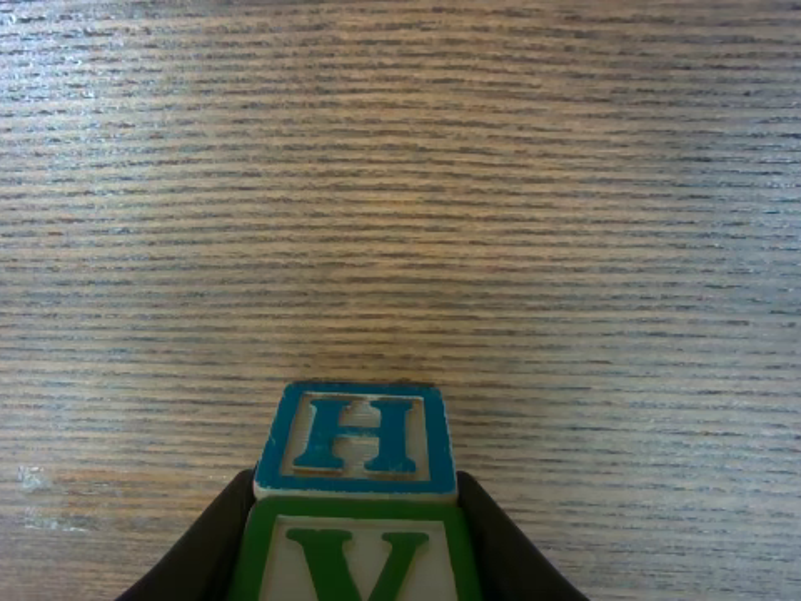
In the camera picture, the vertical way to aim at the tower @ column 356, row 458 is up.
